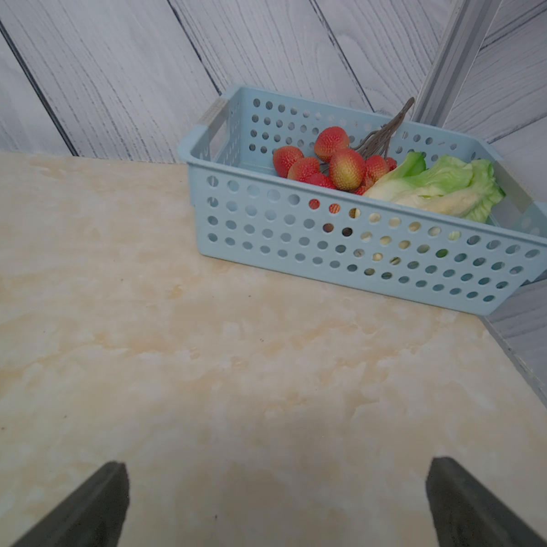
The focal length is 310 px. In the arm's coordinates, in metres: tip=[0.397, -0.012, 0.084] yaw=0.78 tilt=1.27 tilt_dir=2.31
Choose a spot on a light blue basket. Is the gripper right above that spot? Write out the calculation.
Light blue basket: at (360, 247)
Where the gripper would land: (252, 518)
Offset right in the picture ≈ 0.070 m
Offset up in the picture ≈ 0.155 m
Picture right, in the arm's axes = (cos(yaw), sin(yaw)) = (cos(0.78), sin(0.78)) = (0.711, 0.703)
Picture up, in the arm's axes = (-sin(yaw), cos(yaw)) = (-0.703, 0.711)
Move = offset right × picture right + offset up × picture up = 0.070 × (0.711, 0.703) + 0.155 × (-0.703, 0.711) = (-0.059, 0.159) m
Goal = tip + move = (0.397, -0.012) + (-0.059, 0.159) = (0.338, 0.147) m
Length of the move = √((-0.059)² + 0.159²) = 0.170 m
Lined up (within 0.02 m)? 0.170 ≥ 0.02, so no
